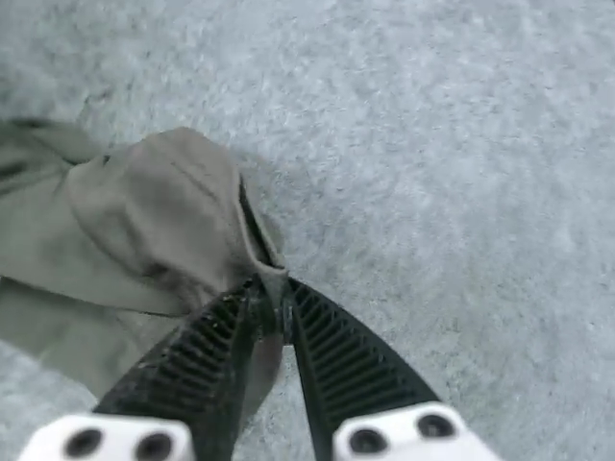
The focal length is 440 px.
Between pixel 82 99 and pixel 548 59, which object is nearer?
pixel 82 99

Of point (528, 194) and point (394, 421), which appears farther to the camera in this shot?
point (528, 194)

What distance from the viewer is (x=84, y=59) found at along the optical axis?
21.2 centimetres

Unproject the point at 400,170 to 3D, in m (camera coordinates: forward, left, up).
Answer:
(0.245, -0.055, 0.030)

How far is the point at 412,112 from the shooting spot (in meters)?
0.244

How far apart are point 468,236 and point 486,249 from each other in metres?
0.014

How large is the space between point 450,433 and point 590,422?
0.286m

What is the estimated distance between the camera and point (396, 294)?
9.93 inches

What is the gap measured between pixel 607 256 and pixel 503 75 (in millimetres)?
134

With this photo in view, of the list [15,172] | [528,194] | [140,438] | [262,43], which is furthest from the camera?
[528,194]

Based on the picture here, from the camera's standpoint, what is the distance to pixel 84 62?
0.696ft

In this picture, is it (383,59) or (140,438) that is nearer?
(140,438)

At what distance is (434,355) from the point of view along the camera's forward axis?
0.261 meters

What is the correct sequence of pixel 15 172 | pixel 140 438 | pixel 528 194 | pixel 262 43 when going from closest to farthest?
pixel 140 438, pixel 15 172, pixel 262 43, pixel 528 194

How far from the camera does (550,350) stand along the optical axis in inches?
10.84

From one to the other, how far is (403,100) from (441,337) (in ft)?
0.459

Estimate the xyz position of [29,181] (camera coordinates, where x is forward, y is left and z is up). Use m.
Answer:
(0.192, 0.119, 0.019)

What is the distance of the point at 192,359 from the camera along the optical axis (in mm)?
95

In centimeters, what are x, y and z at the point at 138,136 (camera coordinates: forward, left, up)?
(22.0, 8.2, 4.4)

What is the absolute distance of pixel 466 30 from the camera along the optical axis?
9.66 inches

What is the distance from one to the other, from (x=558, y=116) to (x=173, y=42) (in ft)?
0.729

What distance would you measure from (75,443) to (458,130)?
0.236 meters

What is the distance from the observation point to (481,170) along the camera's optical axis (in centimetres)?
25.5
